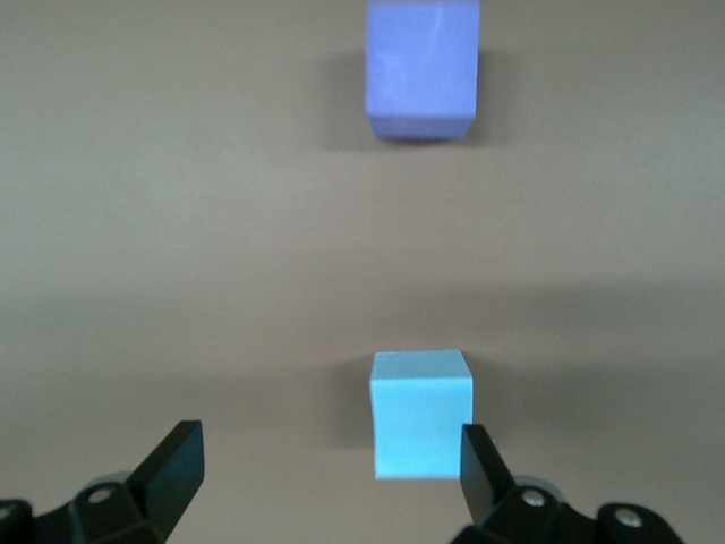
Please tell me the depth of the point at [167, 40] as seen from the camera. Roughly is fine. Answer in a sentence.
I'd estimate 31 centimetres.
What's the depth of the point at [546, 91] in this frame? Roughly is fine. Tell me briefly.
Roughly 29 centimetres from the viewpoint.
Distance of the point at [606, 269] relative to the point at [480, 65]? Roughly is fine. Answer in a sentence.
I get 16 centimetres.
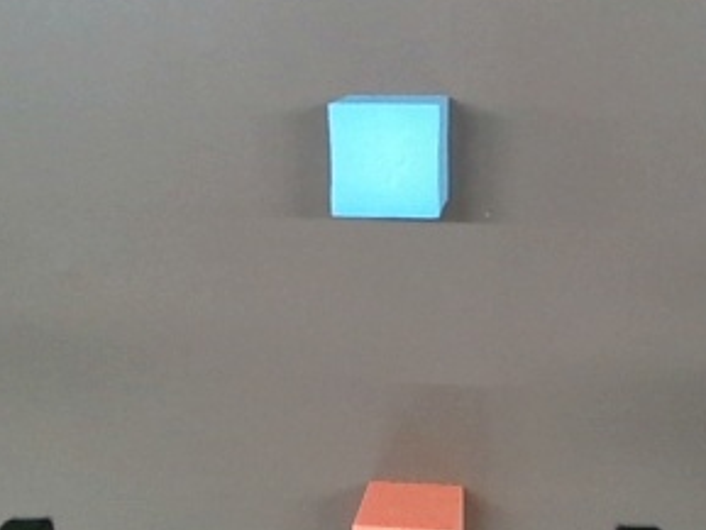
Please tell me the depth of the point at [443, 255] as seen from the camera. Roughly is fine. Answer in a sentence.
I'd estimate 57 centimetres.
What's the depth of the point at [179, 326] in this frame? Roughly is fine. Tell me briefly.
Roughly 61 centimetres from the viewpoint.
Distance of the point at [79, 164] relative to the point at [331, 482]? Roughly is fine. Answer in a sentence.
I get 26 centimetres.
